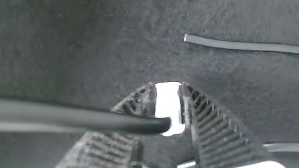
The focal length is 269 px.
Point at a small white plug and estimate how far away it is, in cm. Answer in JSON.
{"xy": [167, 107], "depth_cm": 11.7}
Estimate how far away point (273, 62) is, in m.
0.166
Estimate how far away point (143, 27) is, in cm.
16.1
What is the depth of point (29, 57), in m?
0.156
